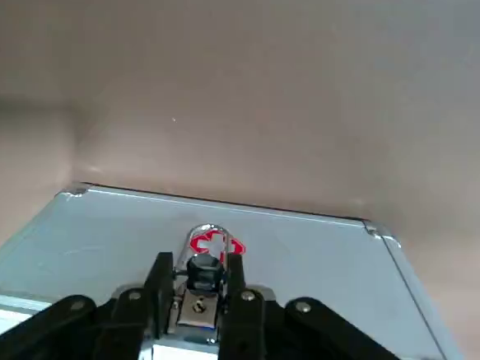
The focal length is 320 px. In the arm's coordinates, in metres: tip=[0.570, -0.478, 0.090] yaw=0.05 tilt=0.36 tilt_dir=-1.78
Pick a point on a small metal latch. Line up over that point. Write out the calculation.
Small metal latch: at (198, 309)
Where the gripper would land: (201, 270)
Error right in the image ≈ 0.002 m
Error up in the image ≈ 0.001 m
Image right, in the arm's axes = (cos(yaw), sin(yaw)) = (cos(0.05), sin(0.05)) = (0.999, 0.050)
Image up, in the arm's axes = (-sin(yaw), cos(yaw)) = (-0.050, 0.999)
Move = error right × image right + error up × image up = 0.002 × (0.999, 0.050) + 0.001 × (-0.050, 0.999) = (0.002, 0.001) m
New position = tip + move = (0.570, -0.478) + (0.002, 0.001) = (0.572, -0.477) m
Length of the move = √(0.002² + 0.001²) = 0.002 m
Lined up to begin with (within 0.02 m)? 0.002 < 0.02, so yes
